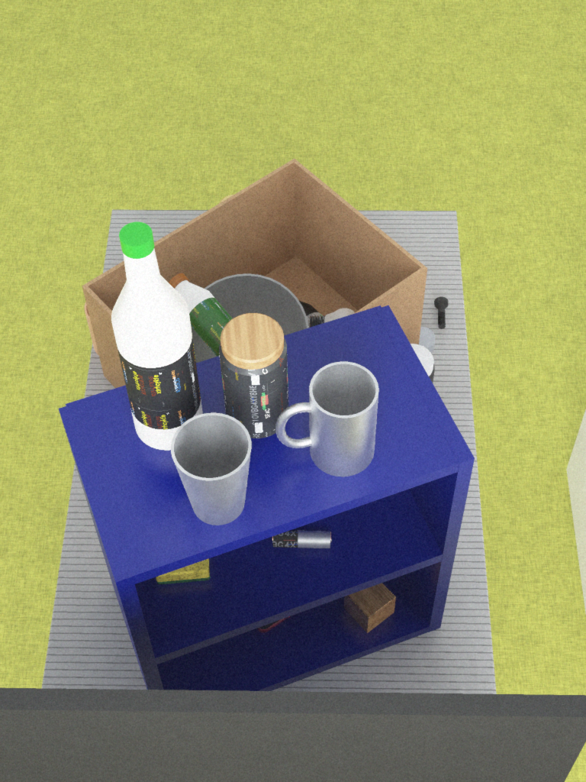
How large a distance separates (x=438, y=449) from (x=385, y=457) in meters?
0.058

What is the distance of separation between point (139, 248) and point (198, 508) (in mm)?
291

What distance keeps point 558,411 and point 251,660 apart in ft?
4.969

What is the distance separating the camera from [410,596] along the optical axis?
1.651 m

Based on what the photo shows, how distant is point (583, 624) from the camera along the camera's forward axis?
258.1 cm

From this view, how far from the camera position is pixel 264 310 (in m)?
1.818

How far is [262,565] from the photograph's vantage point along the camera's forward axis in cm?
145.0

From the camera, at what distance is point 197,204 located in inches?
131.06

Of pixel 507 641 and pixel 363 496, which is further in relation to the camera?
pixel 507 641

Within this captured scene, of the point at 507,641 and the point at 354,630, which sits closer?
the point at 354,630

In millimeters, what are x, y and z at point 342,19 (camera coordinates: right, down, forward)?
(159, -1178, 3791)

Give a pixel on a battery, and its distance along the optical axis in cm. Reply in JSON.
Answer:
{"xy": [303, 539], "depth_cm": 144.7}

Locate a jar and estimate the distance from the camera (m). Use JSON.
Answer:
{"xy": [254, 372], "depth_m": 1.206}

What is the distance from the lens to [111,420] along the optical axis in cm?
132.4

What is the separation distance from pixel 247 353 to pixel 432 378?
605 millimetres

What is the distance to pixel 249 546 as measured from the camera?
1.465 metres

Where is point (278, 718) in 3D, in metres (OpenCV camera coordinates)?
(-0.013, 0.291, 1.063)

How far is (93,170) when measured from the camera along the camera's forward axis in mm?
3413
